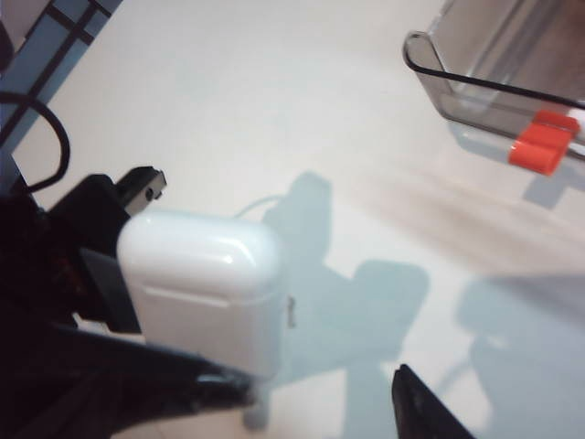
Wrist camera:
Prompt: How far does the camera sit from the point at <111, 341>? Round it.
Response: approx. 11 cm

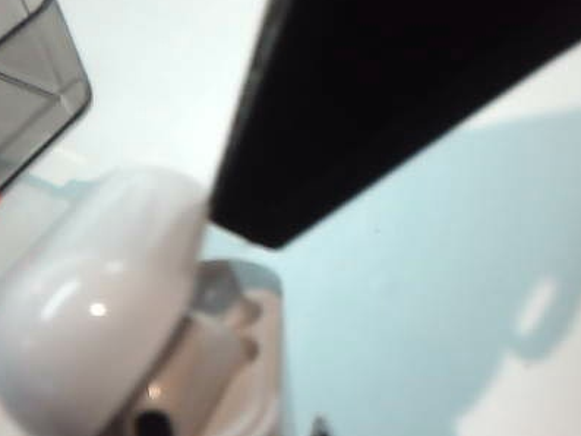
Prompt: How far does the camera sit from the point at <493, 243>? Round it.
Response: approx. 23 cm

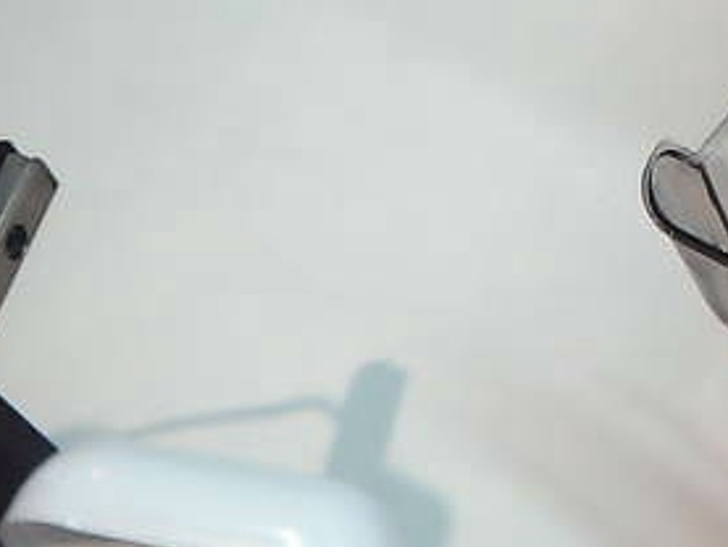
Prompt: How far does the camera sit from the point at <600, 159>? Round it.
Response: approx. 37 cm

